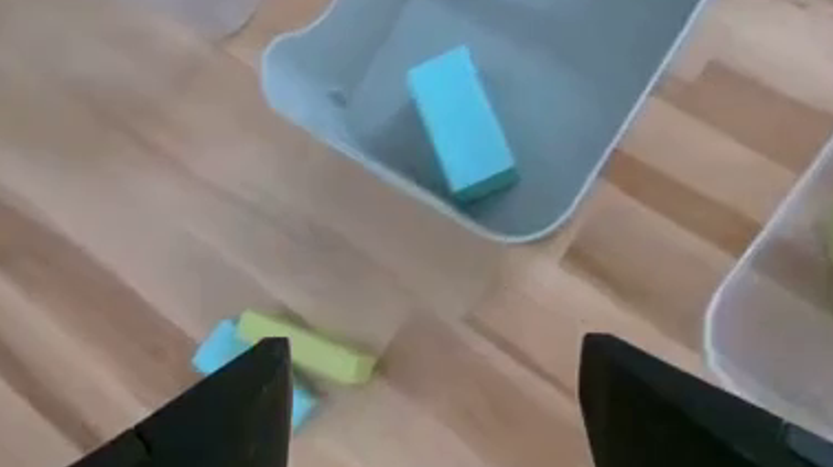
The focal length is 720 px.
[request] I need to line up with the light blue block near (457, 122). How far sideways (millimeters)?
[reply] Looks like 24 mm to the right.
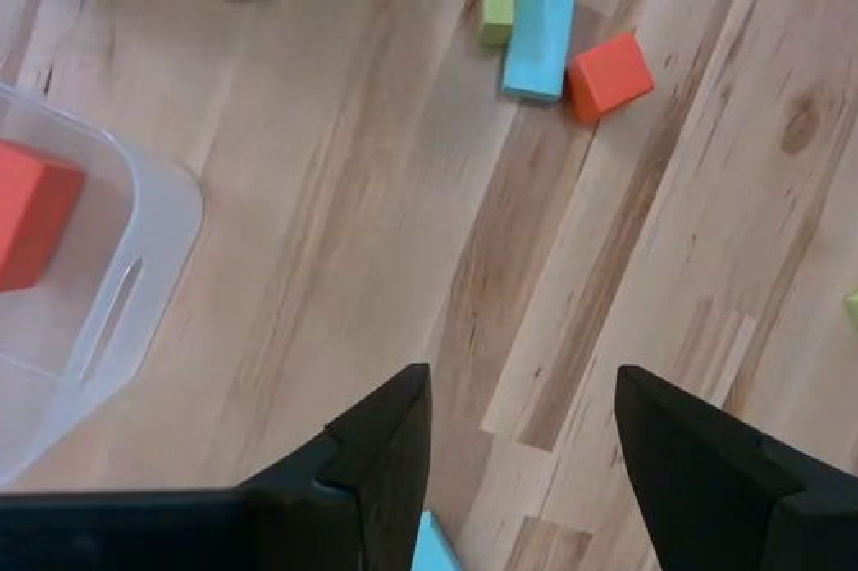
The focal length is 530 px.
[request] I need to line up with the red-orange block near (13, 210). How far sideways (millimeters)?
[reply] Looks like 210 mm to the left.
